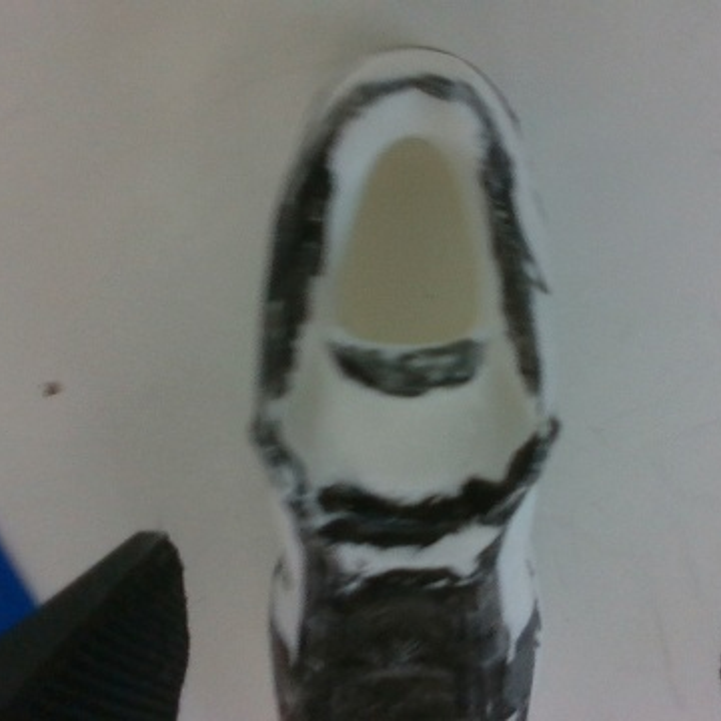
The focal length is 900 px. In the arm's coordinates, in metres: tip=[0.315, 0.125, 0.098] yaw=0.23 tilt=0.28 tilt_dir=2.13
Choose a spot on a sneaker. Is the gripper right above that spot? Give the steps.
Sneaker: at (407, 401)
Where the gripper would land: (464, 537)
Gap right in the picture ≈ -0.009 m
Gap up in the picture ≈ 0.023 m
Picture right, in the arm's axes = (cos(yaw), sin(yaw)) = (cos(0.23), sin(0.23)) = (0.974, 0.228)
Picture up, in the arm's axes = (-sin(yaw), cos(yaw)) = (-0.228, 0.974)
Move = gap right × picture right + gap up × picture up = -0.009 × (0.974, 0.228) + 0.023 × (-0.228, 0.974) = (-0.014, 0.020) m
Goal = tip + move = (0.315, 0.125) + (-0.014, 0.020) = (0.301, 0.145) m
Distance to move = √((-0.014)² + 0.020²) = 0.024 m
Lined up (within 0.02 m)? 0.024 ≥ 0.02, so no
